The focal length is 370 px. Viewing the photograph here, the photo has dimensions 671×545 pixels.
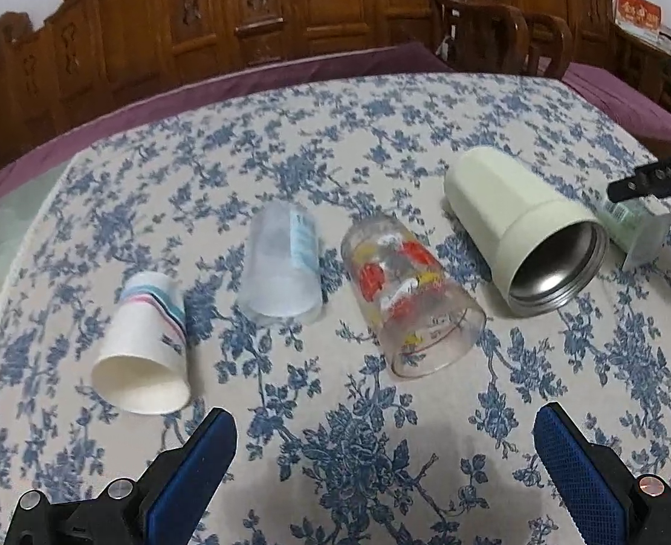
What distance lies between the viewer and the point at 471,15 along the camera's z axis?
0.762m

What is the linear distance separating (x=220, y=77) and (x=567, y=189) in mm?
1074

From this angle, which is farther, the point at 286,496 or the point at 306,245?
the point at 306,245

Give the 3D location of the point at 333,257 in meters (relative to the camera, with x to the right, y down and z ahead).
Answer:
(-0.001, -0.012, 0.313)

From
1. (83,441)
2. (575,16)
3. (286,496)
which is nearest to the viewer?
(286,496)

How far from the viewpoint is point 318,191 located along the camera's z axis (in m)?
0.372

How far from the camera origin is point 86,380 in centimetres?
25.6

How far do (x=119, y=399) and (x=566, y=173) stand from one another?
0.505m

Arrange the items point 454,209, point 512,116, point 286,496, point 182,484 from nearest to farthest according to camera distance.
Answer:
point 182,484 → point 286,496 → point 454,209 → point 512,116

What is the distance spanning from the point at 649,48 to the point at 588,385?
1489 millimetres

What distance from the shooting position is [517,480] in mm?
179

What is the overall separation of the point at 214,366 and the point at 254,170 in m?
0.249

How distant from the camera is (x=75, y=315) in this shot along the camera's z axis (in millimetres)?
304

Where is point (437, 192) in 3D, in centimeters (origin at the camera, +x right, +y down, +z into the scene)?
(10.1, -8.3, 36.1)

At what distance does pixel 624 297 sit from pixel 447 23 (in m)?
1.046

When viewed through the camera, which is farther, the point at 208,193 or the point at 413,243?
the point at 208,193

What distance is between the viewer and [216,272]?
318 mm

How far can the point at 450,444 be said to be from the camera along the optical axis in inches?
7.95

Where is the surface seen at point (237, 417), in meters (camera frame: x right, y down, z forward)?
(-0.068, 0.095, 0.229)

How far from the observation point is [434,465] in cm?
19.4

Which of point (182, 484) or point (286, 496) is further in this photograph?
point (286, 496)

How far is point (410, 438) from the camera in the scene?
0.208 m

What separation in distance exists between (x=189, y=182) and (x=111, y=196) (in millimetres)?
130
